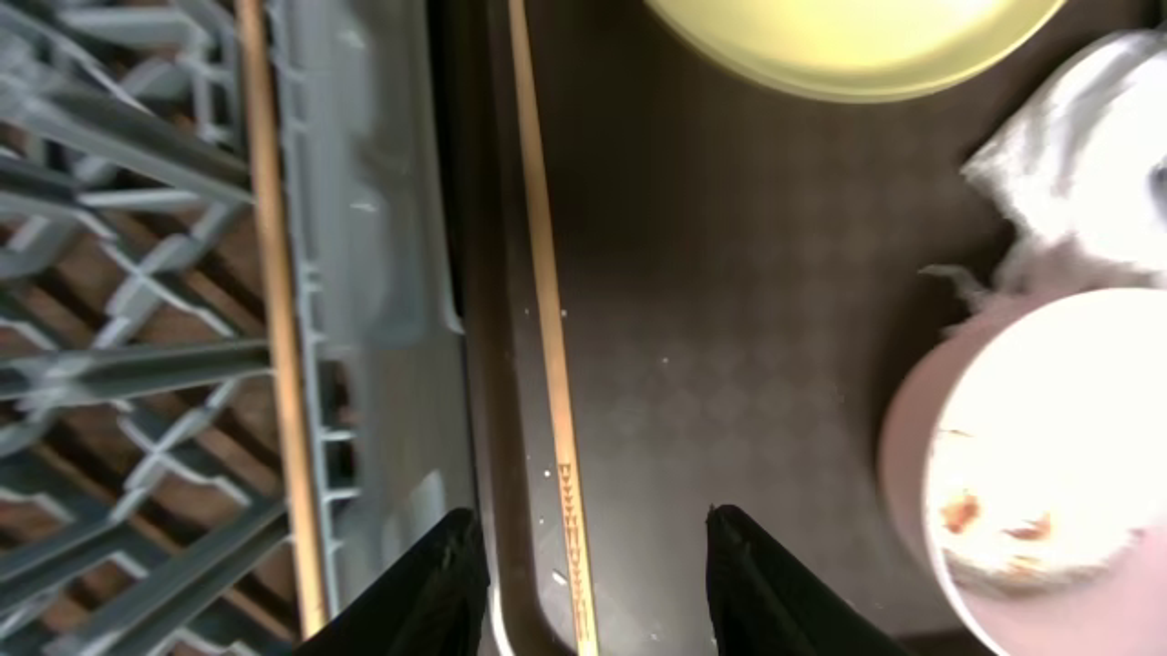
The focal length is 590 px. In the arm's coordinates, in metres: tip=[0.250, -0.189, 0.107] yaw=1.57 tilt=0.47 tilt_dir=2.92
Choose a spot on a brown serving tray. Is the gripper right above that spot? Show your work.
Brown serving tray: at (732, 365)
Where the gripper would land: (549, 427)
Gap right in the image ≈ 0.064 m
Gap up in the image ≈ 0.021 m
Image right, in the arm's axes = (cos(yaw), sin(yaw)) = (cos(1.57), sin(1.57)) = (0.001, 1.000)
Image up, in the arm's axes = (-sin(yaw), cos(yaw)) = (-1.000, 0.001)
Move = gap right × image right + gap up × image up = 0.064 × (0.001, 1.000) + 0.021 × (-1.000, 0.001) = (-0.021, 0.064) m
Goal = tip + move = (0.250, -0.189) + (-0.021, 0.064) = (0.229, -0.125) m
Distance to move = √((-0.021)² + 0.064²) = 0.067 m
Lined up (within 0.02 m)? 0.067 ≥ 0.02, so no
